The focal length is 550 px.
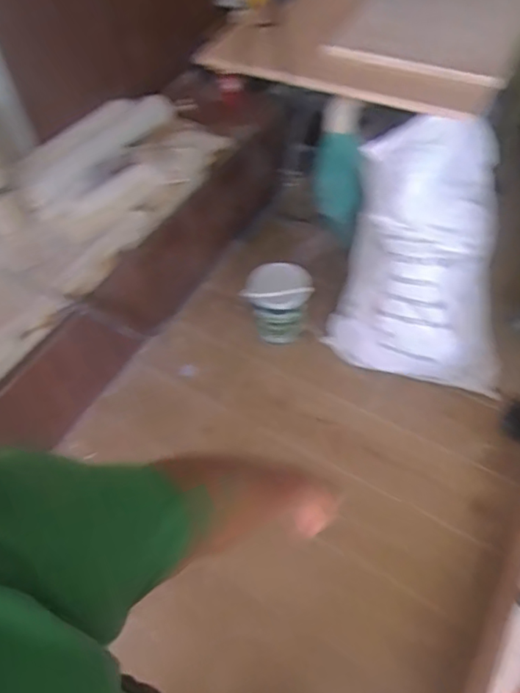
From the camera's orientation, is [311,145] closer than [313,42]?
No

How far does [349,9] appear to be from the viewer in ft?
3.954

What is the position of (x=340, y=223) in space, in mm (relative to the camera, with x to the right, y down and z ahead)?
(271, -415, 1845)

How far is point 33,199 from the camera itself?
1486 mm

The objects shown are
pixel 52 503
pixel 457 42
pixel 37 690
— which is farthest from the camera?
pixel 457 42

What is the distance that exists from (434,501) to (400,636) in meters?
0.362

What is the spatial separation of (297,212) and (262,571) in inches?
47.05

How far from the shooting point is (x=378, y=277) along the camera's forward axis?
1.455 metres

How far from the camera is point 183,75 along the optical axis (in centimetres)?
204.4

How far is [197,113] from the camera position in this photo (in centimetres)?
184.5

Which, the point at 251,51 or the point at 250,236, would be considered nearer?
the point at 251,51

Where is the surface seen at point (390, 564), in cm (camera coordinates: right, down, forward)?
(33.4, 55.8, 140.3)

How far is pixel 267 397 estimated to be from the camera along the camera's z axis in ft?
5.543

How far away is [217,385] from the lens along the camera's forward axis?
172.0 centimetres

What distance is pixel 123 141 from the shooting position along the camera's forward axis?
66.86 inches

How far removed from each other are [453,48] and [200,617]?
1453mm

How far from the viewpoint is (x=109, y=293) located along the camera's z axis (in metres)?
1.509

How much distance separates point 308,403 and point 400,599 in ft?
1.926

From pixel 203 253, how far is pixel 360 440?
841 mm

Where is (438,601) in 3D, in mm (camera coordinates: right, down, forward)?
(426, 610, 1309)

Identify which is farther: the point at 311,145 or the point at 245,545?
the point at 311,145

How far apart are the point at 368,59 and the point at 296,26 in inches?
9.36

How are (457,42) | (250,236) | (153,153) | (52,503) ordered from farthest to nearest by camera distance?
(250,236), (153,153), (457,42), (52,503)
